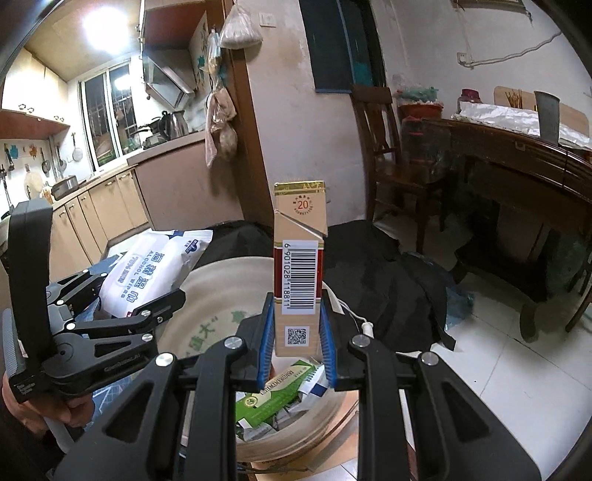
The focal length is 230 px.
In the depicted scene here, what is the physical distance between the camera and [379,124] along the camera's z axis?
1186 mm

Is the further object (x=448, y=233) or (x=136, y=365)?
(x=448, y=233)

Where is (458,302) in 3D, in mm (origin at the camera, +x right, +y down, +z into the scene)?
(641, 232, 720)

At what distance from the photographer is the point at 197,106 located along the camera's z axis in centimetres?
140.6

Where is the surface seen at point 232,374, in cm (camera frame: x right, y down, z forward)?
(-2.2, 4.4, 6.5)

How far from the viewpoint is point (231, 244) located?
834 millimetres

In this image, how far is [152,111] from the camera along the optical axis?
6.637 ft

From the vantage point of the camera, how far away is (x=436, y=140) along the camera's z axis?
47.5 cm

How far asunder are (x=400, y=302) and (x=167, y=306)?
2.287 feet

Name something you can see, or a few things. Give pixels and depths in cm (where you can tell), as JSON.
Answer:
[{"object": "wipes pack", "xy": [155, 270], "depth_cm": 16.8}, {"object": "dark wooden table", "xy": [517, 155]}]

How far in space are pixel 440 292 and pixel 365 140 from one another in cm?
91.6

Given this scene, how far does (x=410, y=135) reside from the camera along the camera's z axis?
1.243 m

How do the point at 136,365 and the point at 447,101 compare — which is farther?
the point at 447,101

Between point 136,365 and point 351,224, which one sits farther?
point 351,224

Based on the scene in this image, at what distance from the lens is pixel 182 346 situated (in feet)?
0.911

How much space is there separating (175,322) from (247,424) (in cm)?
17.9

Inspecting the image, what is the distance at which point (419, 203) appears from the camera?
1.025 m

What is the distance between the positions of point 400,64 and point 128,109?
3035mm
